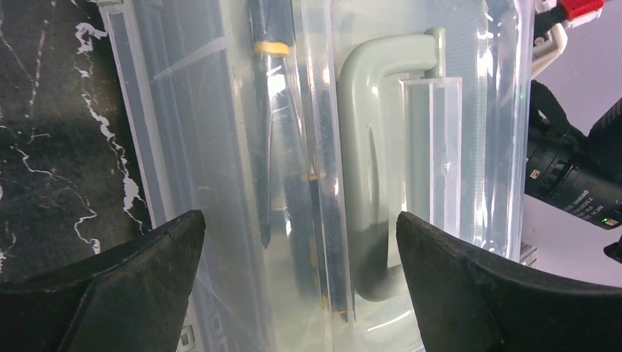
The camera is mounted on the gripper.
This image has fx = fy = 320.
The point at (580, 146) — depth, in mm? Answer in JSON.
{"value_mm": 233}
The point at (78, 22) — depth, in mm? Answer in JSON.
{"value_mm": 231}
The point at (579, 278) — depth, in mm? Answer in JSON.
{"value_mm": 705}
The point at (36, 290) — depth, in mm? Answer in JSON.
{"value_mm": 54}
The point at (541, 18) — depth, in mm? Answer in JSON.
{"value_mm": 212}
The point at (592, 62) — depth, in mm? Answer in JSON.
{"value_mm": 594}
